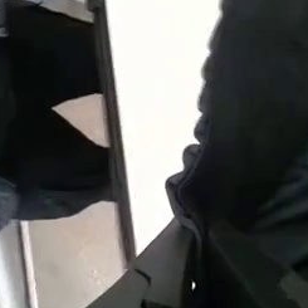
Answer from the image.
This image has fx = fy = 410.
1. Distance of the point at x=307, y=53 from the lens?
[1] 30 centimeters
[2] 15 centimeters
[2]
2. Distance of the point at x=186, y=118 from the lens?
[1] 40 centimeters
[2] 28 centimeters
[2]
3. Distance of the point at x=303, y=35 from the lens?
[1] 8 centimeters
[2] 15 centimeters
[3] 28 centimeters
[2]
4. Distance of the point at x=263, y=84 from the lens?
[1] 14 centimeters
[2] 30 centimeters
[1]
